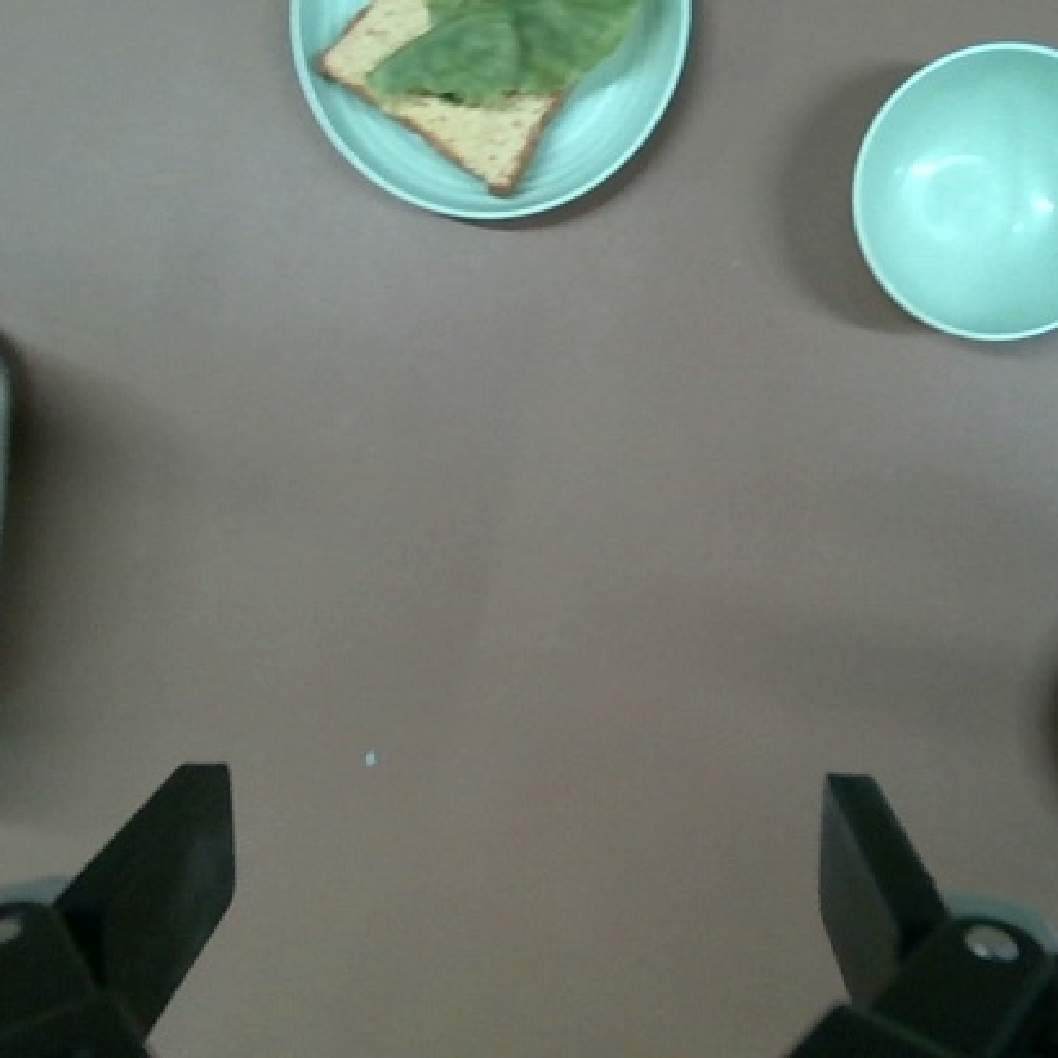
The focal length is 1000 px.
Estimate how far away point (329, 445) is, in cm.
54.5
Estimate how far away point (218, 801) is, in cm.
14.6
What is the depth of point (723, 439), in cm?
53.0
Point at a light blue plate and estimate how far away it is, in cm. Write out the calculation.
Location: (610, 117)
Endpoints: (290, 19), (690, 19)
Size in pixels = 690 - 290 = 400 px
Real size ≈ 20.0 cm
Depth = focal length × real size / size in pixels = 1000 × 20.0 / 400 = 50.0 cm
